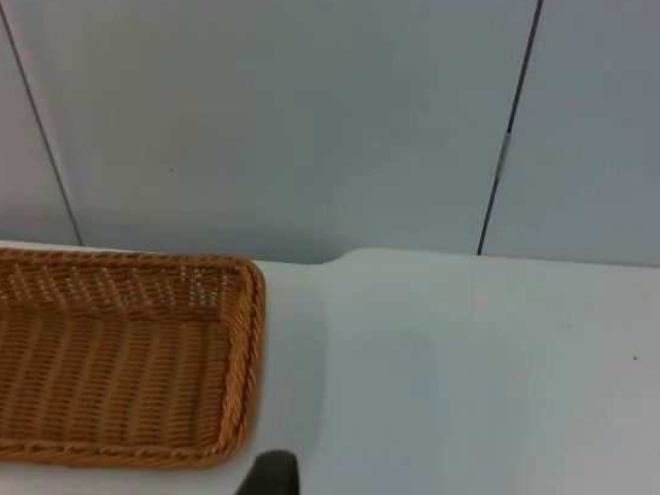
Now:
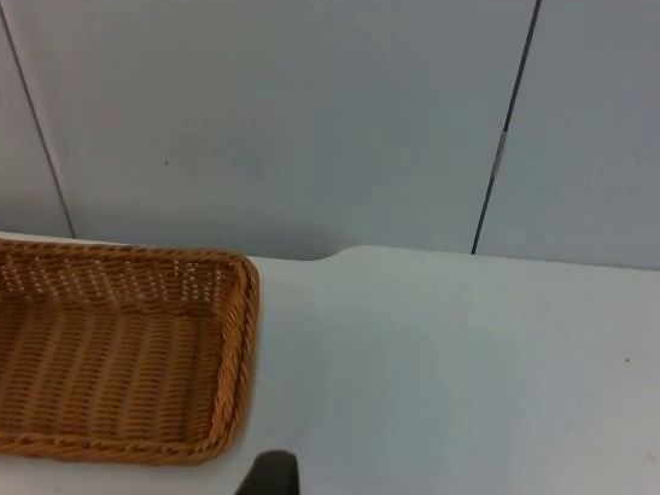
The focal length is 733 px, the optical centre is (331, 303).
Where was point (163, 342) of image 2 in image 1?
[171, 347]
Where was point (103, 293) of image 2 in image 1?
[110, 301]
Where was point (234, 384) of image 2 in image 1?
[242, 389]
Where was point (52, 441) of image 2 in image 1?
[62, 448]
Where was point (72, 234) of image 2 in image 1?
[79, 242]
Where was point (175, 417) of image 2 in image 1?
[184, 422]
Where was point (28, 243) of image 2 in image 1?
[36, 251]
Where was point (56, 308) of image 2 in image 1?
[64, 315]
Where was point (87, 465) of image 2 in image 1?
[97, 471]
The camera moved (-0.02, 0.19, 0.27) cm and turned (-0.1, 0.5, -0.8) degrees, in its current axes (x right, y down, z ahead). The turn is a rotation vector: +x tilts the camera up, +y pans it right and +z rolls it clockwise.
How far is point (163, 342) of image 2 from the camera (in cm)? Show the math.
Match in image 1: (171, 347)
Lens distortion: small
Corrected for the turn = (171, 347) rotated by (0.1, -0.5, 0.8) degrees = (164, 344)
Shift in y = 344 − 342 = 2 px, too small to triangulate
Depth by eye ≈ 62.0 cm
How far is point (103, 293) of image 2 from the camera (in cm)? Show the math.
Match in image 1: (110, 301)
Lens distortion: small
Corrected for the turn = (110, 301) rotated by (0.1, -0.5, 0.8) degrees = (103, 297)
Shift in y = 297 − 293 = 4 px, too small to triangulate
Depth by eye ≈ 63.3 cm
